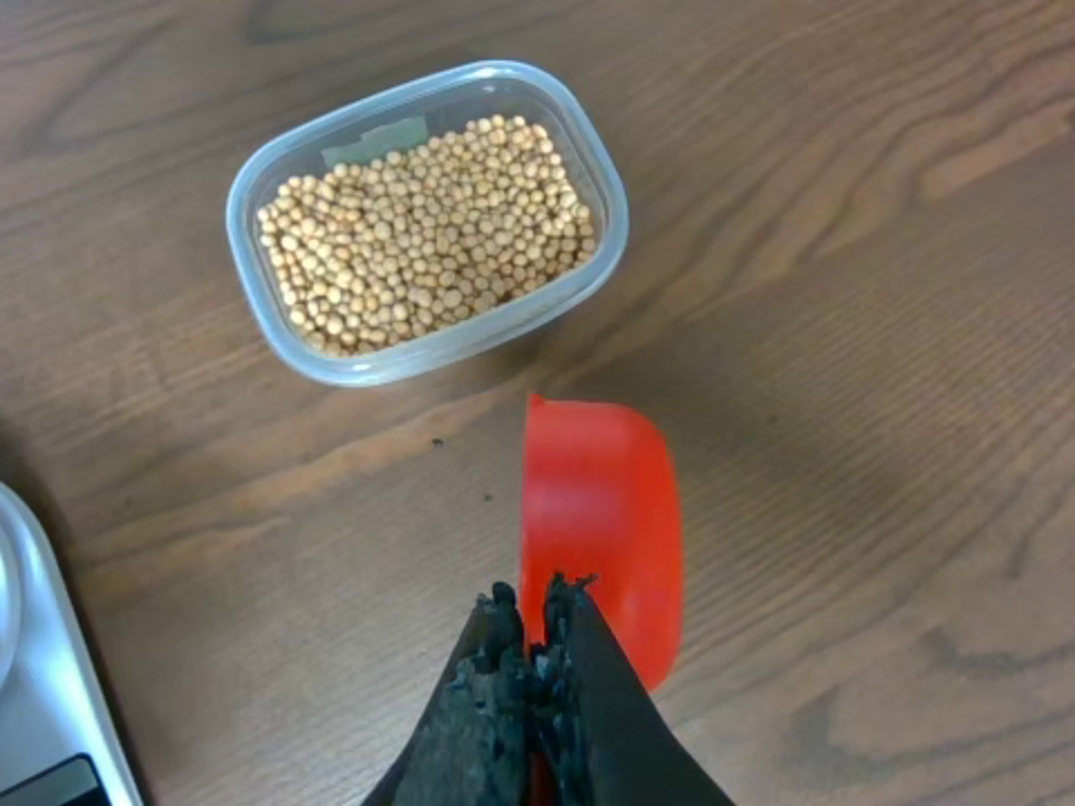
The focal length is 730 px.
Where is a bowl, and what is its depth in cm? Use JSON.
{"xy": [489, 88], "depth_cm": 32.2}
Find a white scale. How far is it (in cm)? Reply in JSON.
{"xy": [7, 742], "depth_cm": 29.5}
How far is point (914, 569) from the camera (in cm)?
34.0
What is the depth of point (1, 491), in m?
0.321
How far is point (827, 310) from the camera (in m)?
0.373
